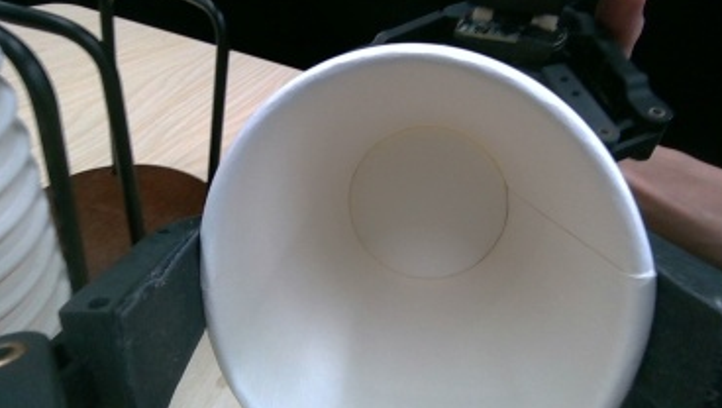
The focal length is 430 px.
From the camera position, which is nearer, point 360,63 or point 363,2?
point 360,63

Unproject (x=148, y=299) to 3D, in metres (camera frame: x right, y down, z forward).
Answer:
(-0.032, 0.014, 0.063)

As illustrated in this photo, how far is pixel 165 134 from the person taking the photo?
338 millimetres

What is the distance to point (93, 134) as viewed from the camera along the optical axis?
0.316 m

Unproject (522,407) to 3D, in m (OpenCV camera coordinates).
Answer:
(0.029, 0.037, 0.077)

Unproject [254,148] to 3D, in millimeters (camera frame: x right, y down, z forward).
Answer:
(-18, -10, 73)

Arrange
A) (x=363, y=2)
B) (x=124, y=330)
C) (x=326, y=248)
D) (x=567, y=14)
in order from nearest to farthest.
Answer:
1. (x=124, y=330)
2. (x=326, y=248)
3. (x=567, y=14)
4. (x=363, y=2)

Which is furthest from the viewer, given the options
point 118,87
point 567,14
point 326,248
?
point 567,14

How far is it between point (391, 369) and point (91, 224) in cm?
20.5

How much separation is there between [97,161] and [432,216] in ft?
0.895

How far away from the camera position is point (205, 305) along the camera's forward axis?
79mm

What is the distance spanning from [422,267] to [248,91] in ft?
1.216

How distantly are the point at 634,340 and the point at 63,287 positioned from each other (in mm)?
176

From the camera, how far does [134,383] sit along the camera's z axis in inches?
2.38

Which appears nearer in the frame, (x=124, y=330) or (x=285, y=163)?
(x=124, y=330)

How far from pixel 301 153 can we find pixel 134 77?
398 millimetres

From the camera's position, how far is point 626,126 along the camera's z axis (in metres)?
0.157

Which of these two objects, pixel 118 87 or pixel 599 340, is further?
pixel 118 87

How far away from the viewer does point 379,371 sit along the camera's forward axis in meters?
0.094

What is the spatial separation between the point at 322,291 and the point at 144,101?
1.140ft

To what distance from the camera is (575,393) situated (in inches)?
2.82

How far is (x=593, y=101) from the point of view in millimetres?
163

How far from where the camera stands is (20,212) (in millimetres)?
119
